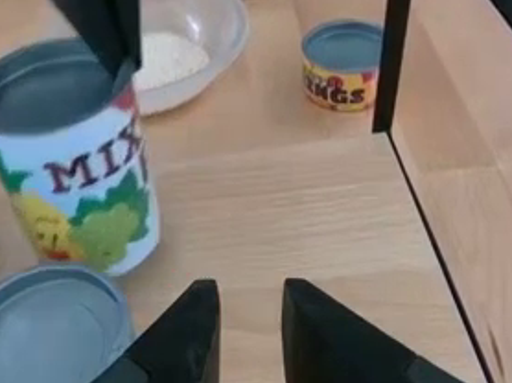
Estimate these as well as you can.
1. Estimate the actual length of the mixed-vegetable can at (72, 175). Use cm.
10.5 cm
